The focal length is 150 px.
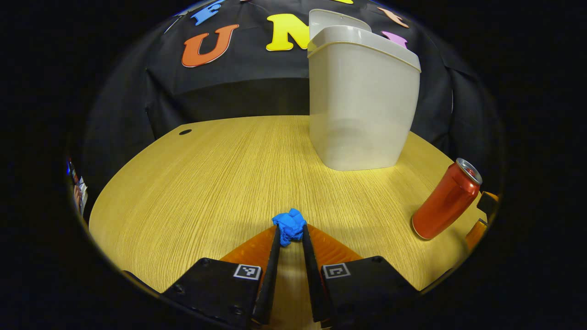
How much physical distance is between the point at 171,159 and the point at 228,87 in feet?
1.32

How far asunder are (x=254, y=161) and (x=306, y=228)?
0.19 metres

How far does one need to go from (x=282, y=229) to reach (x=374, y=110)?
208 mm

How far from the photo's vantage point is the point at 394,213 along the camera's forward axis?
16.0 cm

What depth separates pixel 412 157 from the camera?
29.9 cm

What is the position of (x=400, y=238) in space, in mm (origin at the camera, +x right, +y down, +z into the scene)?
(134, 97, 125)

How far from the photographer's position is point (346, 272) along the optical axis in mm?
57

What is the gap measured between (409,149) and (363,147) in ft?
0.96

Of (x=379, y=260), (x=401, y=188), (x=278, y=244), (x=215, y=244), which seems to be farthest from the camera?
(x=401, y=188)

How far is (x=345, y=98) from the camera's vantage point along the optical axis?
162 millimetres

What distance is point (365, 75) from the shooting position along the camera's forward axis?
13.3cm

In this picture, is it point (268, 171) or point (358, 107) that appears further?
point (268, 171)

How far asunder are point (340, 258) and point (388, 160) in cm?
23.2

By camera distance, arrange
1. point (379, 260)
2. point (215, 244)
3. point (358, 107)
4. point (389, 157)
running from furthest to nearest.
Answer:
point (389, 157) > point (358, 107) > point (215, 244) > point (379, 260)

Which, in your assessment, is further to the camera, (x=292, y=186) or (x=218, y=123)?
(x=218, y=123)

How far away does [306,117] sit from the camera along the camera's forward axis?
0.54 metres

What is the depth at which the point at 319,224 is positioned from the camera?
158 mm

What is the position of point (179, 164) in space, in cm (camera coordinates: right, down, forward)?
(-25.9, -1.2, 26.3)

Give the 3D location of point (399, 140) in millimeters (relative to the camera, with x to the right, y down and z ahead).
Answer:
(189, -59, 203)

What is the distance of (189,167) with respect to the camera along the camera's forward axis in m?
0.25

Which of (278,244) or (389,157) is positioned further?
(389,157)

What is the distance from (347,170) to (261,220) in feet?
0.56

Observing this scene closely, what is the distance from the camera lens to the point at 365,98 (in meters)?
0.16
